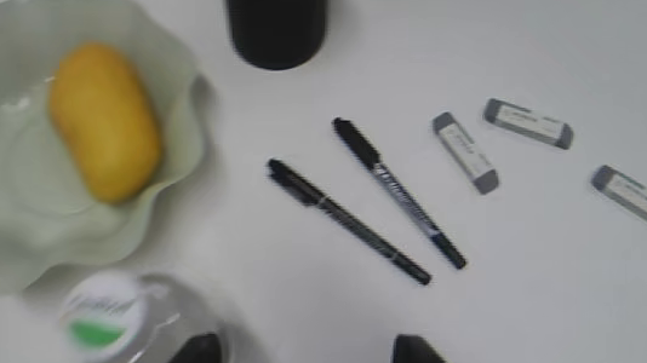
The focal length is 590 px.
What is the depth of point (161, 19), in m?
0.472
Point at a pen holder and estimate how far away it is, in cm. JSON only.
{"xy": [276, 7], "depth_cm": 39.8}
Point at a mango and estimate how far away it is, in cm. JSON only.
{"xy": [102, 114], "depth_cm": 38.3}
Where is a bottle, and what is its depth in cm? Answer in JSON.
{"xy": [126, 324], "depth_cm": 21.7}
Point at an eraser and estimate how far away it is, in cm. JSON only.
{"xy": [450, 131], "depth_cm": 42.4}
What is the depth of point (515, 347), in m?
0.373
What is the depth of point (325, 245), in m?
0.401
